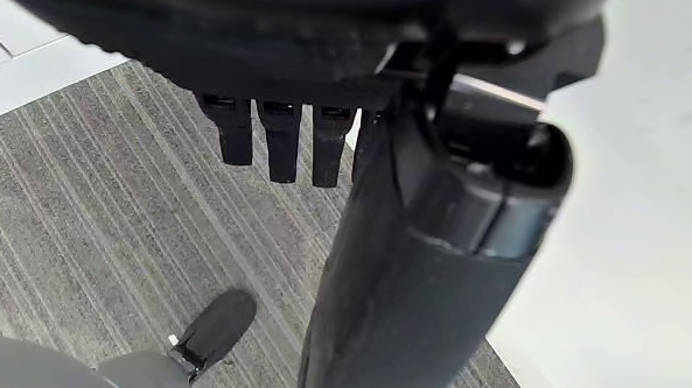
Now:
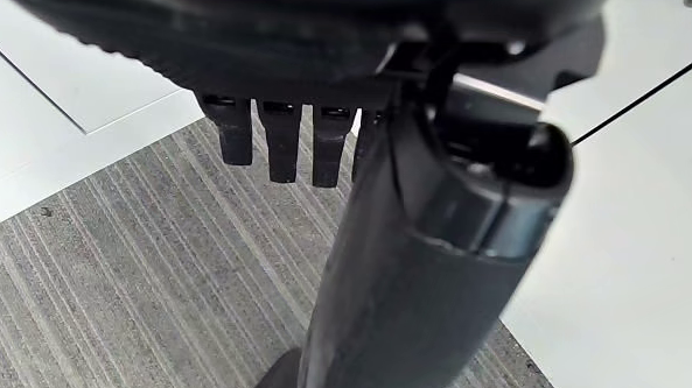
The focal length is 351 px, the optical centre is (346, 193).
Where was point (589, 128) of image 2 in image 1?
hidden
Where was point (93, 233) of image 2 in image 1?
[22, 166]
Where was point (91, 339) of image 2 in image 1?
[17, 273]
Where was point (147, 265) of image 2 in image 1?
[79, 201]
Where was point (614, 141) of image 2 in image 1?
hidden
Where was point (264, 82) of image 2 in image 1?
on the gripper
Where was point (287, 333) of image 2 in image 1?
[225, 276]
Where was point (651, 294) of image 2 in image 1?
[556, 223]
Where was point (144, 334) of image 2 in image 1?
[73, 271]
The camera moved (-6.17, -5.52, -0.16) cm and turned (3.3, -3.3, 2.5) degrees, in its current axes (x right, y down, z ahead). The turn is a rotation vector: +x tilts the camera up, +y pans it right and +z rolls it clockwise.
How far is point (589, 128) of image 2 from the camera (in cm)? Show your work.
In image 1: hidden, so can't triangulate
Depth ~ 28.4 cm
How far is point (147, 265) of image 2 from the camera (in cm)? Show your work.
In image 1: (79, 201)
Lens distortion: small
Corrected for the turn = (79, 201) rotated by (-3.3, 3.3, -2.5) degrees = (110, 231)
Parallax in x = 110 - 147 = -37 px
Pixels from centre = 110 - 346 = -236 px
Depth = (focal length * move right - pixels from centre * move ahead) / parallax = (351 * (-6.17) - (-236) * (-0.16)) / (-37) = (-2165.67 - 37.76) / (-37) = -2203.43 / (-37) = 59.6 cm
